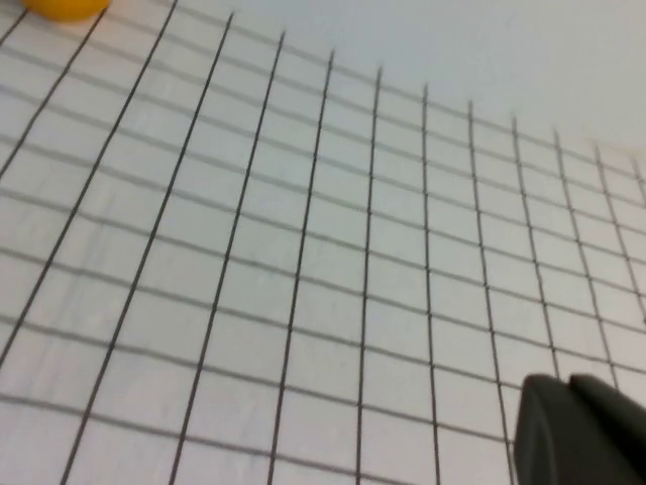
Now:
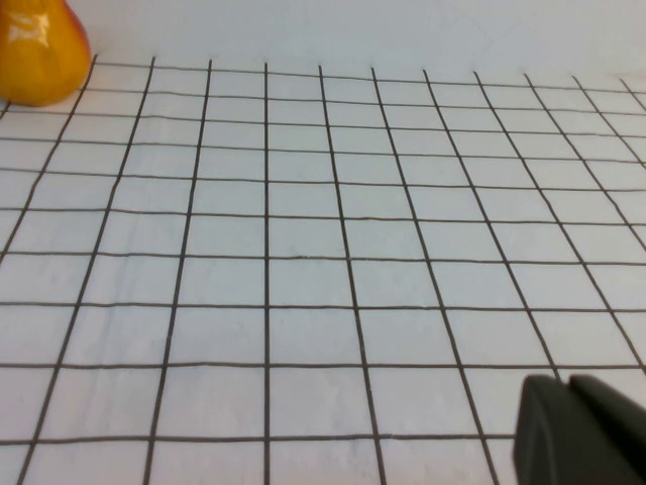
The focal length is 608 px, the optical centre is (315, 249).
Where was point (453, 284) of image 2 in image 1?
[379, 326]
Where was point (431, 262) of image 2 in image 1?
[367, 299]
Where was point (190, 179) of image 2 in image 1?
[179, 151]
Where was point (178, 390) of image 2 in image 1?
[118, 372]
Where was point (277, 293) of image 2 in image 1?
[226, 296]
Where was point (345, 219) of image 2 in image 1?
[306, 234]
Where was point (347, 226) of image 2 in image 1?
[306, 242]
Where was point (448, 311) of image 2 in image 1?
[366, 353]
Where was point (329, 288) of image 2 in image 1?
[273, 302]
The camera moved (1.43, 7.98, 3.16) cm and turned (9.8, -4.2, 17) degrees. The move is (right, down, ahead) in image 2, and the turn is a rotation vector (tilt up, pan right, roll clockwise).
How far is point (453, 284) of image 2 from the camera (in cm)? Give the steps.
Match in image 1: (379, 326)
Lens distortion: small
Without the rotation = (379, 326) rotated by (-9.8, 4.2, -17) degrees = (464, 405)
Shift in y = 405 - 284 = 121 px
Pixels from centre = 405 - 249 = 156 px
Depth = (focal length · move down - pixels from centre · move ahead) / shift = (608 · 7.98 - 156 · 3.16) / 121 = (4851.84 - 492.96) / 121 = 4358.88 / 121 = 36.0 cm
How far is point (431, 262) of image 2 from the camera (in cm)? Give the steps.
Match in image 1: (367, 299)
Lens distortion: small
Without the rotation = (367, 299) rotated by (-9.8, 4.2, -17) degrees = (442, 381)
Shift in y = 381 - 262 = 119 px
Pixels from centre = 381 - 249 = 132 px
Depth = (focal length · move down - pixels from centre · move ahead) / shift = (608 · 7.98 - 132 · 3.16) / 119 = (4851.84 - 417.12) / 119 = 4434.72 / 119 = 37.3 cm
